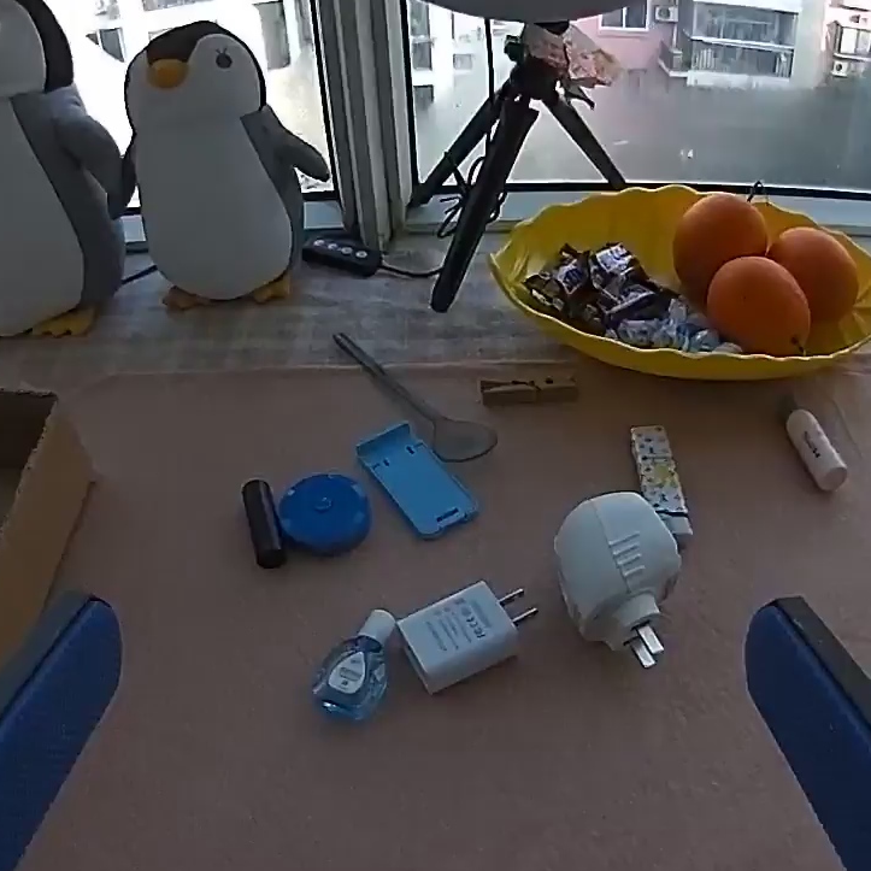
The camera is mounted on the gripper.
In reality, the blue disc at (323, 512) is 50 mm wide.
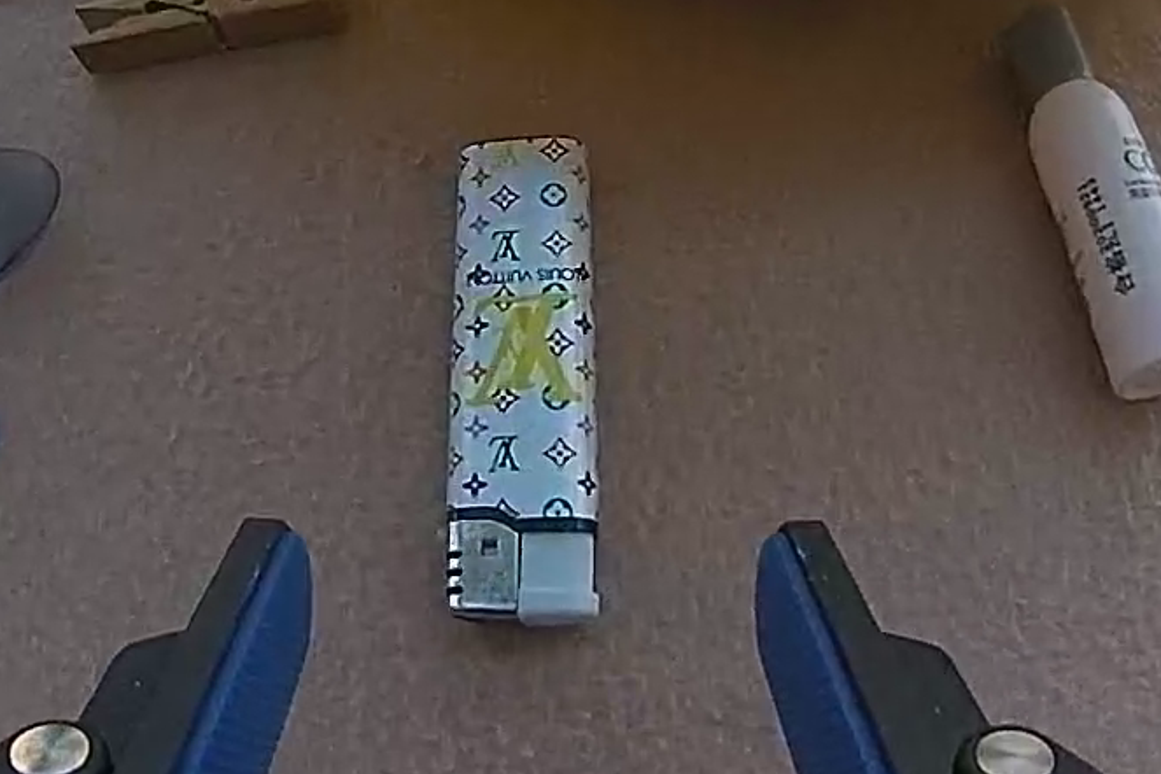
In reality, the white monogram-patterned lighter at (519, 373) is 22 mm wide.
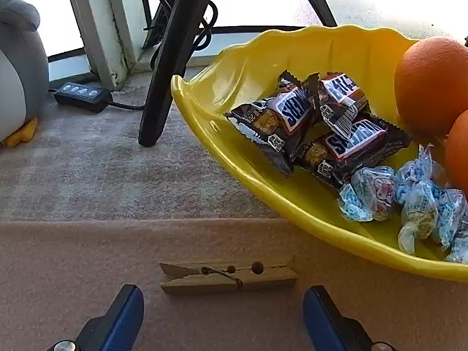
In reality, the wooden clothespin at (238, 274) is 14 mm wide.
